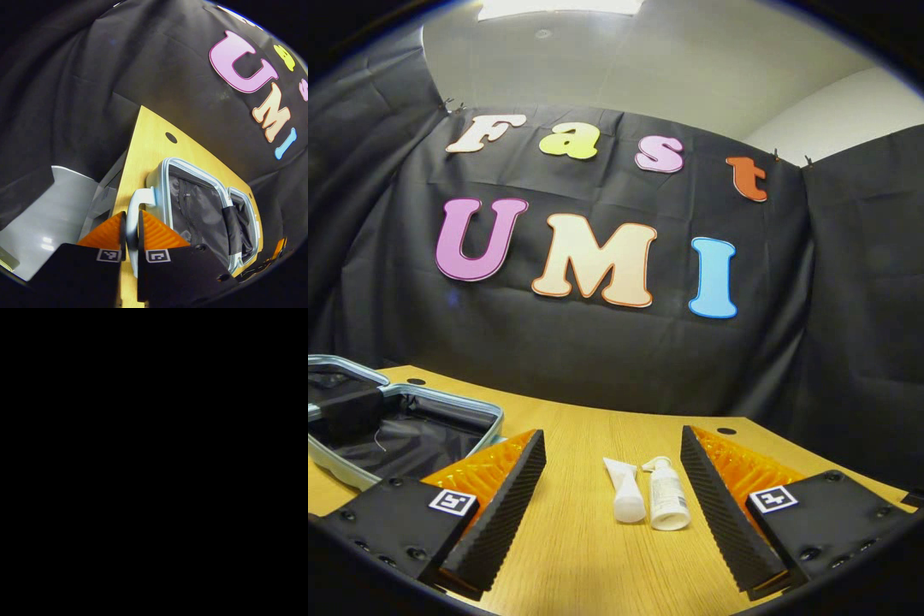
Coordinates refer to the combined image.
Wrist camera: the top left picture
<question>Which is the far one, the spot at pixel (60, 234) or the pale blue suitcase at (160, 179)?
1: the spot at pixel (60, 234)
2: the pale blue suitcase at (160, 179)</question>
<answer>1</answer>
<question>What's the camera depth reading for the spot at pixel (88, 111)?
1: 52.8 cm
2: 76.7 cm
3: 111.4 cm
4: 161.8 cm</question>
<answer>1</answer>
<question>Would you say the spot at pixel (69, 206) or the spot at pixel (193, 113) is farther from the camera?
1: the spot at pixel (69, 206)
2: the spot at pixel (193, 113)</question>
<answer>1</answer>
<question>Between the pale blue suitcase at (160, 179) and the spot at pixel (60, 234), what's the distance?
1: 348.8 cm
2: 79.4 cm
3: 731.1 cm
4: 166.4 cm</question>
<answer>2</answer>
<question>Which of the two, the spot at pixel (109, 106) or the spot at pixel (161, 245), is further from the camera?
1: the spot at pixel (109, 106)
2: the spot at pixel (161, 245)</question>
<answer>1</answer>
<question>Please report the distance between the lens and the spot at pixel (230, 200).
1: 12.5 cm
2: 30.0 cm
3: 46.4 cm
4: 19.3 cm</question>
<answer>2</answer>
